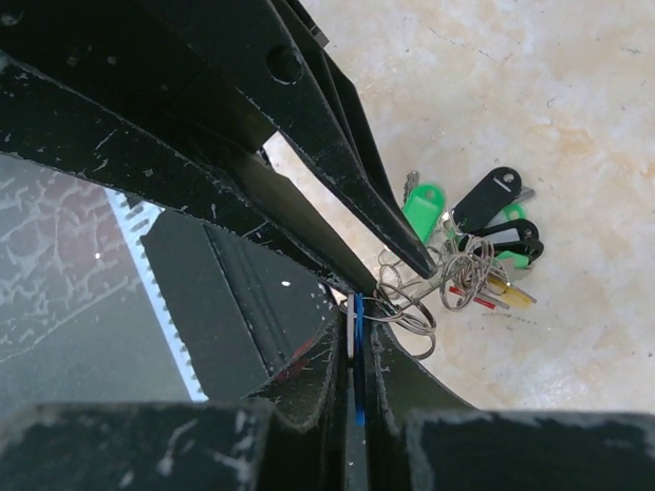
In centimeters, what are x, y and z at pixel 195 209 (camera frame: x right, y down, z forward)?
(-3.5, -1.0, 12.6)

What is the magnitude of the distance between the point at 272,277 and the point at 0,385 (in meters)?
0.266

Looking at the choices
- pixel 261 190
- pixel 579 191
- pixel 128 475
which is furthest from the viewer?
pixel 579 191

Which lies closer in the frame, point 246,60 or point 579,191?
point 246,60

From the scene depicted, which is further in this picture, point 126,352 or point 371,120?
point 126,352

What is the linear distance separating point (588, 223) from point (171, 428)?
0.278 meters

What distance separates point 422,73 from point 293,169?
0.353 feet

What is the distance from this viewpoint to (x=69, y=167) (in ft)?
0.358

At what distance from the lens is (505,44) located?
0.902ft

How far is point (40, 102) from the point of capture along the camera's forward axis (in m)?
0.097

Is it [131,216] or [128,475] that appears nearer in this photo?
[128,475]

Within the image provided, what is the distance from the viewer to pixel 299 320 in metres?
0.317

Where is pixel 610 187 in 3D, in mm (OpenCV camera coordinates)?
(165, -34, 252)

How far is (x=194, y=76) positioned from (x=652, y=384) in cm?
27.8

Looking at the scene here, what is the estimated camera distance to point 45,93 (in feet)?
0.314

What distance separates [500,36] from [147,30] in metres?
0.238

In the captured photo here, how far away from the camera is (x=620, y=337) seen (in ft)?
0.811

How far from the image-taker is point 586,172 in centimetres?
25.6

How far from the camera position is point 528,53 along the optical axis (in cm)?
27.0

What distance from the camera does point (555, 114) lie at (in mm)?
264

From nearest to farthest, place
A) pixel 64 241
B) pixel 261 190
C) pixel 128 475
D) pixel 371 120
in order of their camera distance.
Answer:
pixel 128 475 < pixel 261 190 < pixel 371 120 < pixel 64 241

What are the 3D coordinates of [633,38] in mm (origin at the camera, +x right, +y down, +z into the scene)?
(178, -121, 250)

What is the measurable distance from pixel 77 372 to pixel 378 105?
12.24 inches
